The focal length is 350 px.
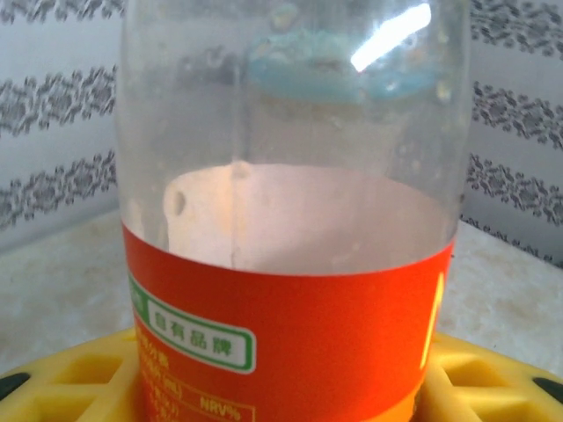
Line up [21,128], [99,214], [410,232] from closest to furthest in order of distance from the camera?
[410,232], [21,128], [99,214]

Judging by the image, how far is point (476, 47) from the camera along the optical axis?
62.4cm

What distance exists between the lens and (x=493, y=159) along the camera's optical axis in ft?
2.23

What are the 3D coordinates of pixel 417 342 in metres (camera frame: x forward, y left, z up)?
(0.051, -0.021, -0.019)

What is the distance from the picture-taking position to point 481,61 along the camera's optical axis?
62.6 cm

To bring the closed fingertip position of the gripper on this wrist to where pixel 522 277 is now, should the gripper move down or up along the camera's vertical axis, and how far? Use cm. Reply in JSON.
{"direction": "down", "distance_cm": 7.4}

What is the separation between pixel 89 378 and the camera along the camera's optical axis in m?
0.07

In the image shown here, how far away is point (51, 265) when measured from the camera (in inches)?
19.95

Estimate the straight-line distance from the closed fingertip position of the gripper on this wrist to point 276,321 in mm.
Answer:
54

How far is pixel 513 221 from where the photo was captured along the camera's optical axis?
69.9 cm

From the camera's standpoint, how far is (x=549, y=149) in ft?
2.00

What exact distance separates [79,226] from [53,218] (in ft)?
0.13

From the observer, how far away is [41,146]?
1.623ft

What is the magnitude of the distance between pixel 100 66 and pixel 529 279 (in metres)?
0.77

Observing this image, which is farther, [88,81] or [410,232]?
[88,81]

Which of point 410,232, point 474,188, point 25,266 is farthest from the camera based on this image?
point 474,188

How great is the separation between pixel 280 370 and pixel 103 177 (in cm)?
62.4

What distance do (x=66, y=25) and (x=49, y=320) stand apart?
0.39 metres

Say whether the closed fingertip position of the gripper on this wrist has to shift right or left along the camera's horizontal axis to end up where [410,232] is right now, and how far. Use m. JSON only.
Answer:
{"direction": "right", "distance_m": 0.017}

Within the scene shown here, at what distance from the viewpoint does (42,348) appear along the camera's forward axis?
408 mm

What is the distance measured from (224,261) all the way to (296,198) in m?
0.01

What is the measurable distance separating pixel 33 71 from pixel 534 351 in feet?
2.52

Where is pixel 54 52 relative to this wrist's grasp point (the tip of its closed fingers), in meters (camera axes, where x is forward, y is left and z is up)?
(0.360, 0.294, 0.249)

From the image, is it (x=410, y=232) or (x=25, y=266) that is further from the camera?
(x=25, y=266)

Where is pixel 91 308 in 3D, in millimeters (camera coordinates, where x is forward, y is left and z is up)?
(458, 245, -126)

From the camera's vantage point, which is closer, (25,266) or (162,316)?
(162,316)

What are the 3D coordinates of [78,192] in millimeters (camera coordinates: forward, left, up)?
(568, 326, 36)
